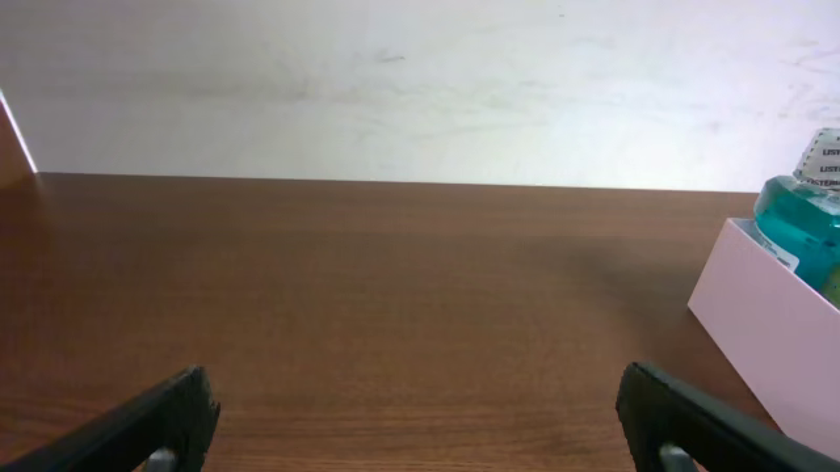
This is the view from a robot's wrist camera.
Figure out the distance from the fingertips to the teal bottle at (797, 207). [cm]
The teal bottle at (797, 207) is 32.9 centimeters away.

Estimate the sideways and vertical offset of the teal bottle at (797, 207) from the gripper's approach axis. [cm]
The gripper should go 25.9 centimeters to the right and 3.8 centimeters down.

